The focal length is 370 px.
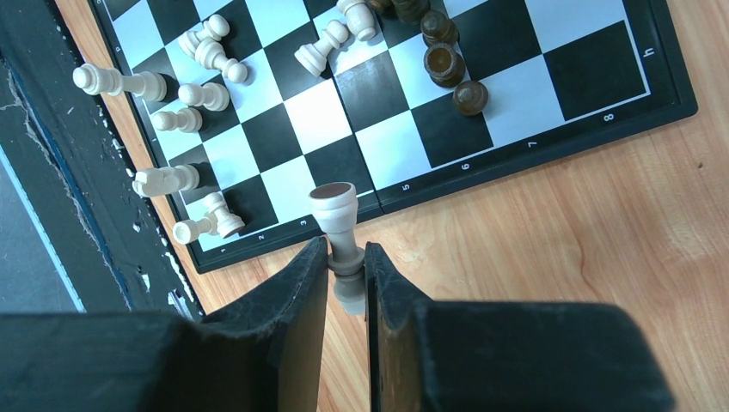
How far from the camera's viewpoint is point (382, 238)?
0.722ft

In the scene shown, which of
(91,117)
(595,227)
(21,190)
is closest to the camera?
(595,227)

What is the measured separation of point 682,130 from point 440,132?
0.106 metres

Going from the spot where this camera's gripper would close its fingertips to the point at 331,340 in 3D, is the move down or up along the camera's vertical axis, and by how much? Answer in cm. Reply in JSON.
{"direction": "down", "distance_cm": 7.3}

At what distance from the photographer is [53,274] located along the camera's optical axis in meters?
0.325

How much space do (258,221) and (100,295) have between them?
19.1 cm

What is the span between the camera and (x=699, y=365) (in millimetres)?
179

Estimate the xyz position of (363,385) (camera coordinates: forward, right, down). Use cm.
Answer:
(24.4, 0.2, 12.1)

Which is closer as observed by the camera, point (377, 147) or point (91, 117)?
point (377, 147)

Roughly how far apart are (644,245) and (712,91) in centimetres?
7.2

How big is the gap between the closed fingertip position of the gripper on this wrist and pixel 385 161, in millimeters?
63

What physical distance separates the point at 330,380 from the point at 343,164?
0.151 metres

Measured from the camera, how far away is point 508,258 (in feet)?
0.651

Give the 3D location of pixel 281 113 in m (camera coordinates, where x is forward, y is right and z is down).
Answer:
(0.208, -0.045, -0.051)

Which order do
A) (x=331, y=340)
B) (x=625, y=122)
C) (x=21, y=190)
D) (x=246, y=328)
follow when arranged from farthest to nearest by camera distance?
1. (x=21, y=190)
2. (x=331, y=340)
3. (x=625, y=122)
4. (x=246, y=328)

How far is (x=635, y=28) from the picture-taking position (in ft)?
0.491

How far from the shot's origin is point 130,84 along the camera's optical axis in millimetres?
211

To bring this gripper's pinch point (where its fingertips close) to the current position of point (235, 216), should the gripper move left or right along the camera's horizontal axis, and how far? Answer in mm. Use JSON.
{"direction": "left", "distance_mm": 70}

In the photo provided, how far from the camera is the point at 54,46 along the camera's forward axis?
0.917 feet

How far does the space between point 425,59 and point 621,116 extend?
0.290 feet

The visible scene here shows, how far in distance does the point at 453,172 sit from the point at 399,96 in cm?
4.7

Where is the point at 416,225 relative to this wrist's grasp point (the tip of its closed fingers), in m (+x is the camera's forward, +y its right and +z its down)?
(0.063, 0.038, -0.006)

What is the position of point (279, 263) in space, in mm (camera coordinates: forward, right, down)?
(247, -54, 40)

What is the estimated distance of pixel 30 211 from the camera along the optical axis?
12.56 inches

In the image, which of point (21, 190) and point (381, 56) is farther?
point (21, 190)

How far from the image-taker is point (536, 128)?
0.168 meters
